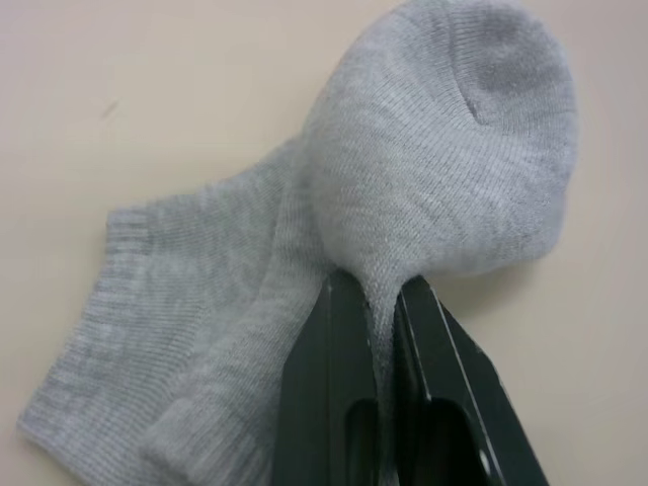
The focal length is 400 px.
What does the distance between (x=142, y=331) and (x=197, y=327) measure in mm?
15

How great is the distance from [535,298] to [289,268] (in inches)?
2.56

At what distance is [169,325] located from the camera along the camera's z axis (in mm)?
105

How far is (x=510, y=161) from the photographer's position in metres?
0.10

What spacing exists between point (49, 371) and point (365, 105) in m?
0.09

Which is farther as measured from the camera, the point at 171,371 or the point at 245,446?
the point at 171,371

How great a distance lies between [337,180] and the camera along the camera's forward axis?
89 millimetres

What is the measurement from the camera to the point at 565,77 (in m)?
0.11

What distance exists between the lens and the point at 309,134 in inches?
4.21

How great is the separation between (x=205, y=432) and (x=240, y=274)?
0.04 metres

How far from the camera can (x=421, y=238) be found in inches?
3.20

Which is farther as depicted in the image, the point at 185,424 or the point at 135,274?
the point at 135,274

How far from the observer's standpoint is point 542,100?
10.7 cm

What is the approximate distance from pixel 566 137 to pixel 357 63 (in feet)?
0.20

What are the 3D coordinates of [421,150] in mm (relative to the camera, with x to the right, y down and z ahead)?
(23, -21, 92)

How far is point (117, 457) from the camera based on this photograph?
0.09 m

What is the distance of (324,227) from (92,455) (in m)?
0.07

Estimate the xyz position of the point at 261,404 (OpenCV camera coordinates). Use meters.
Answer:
(-0.011, 0.030, 0.073)

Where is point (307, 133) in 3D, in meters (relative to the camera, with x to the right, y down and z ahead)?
(-0.004, -0.030, 0.110)

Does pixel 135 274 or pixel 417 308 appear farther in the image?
pixel 135 274

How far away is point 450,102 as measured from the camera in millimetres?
106
